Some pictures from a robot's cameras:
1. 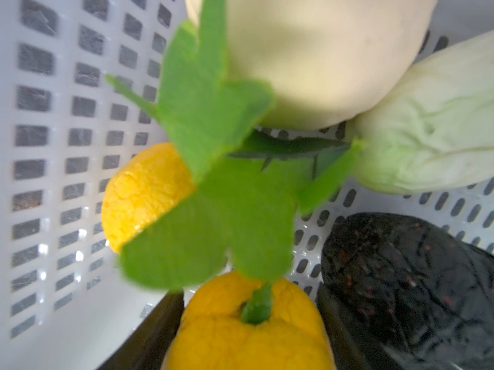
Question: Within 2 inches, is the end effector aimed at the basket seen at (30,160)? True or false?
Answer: False.

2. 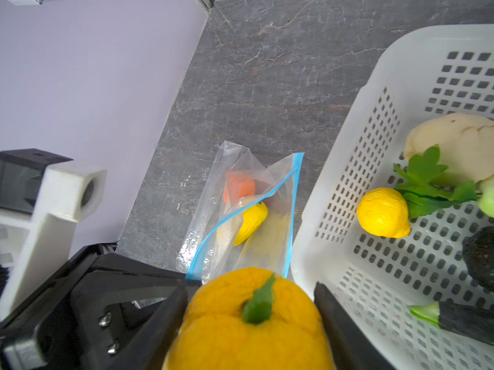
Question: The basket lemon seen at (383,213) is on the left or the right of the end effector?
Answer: Easy: right.

